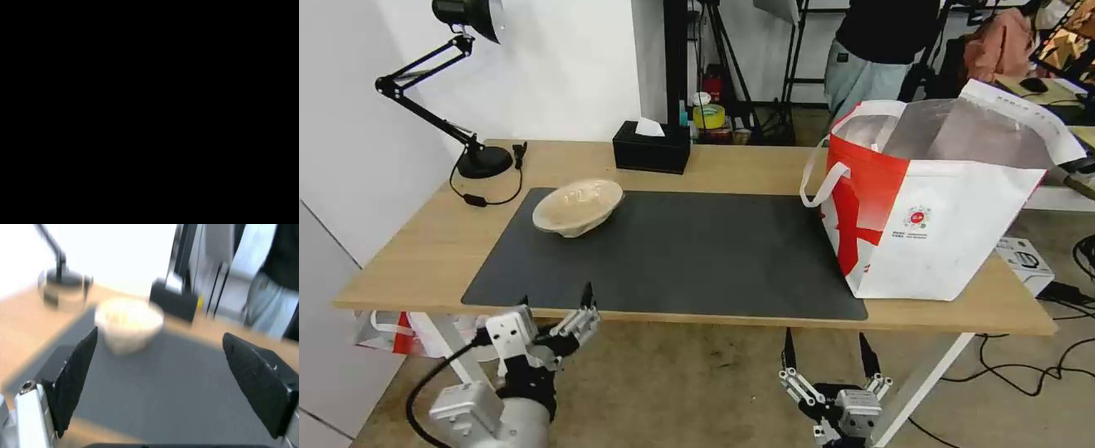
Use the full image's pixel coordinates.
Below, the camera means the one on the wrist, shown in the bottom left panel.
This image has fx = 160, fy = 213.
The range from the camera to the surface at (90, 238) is 814 millimetres.
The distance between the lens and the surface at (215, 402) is 394 millimetres.
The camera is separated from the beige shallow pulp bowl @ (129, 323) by 497 millimetres.
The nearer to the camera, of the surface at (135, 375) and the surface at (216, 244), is the surface at (135, 375).
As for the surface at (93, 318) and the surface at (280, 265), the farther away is the surface at (280, 265).
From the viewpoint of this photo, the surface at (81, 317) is 520 millimetres away.
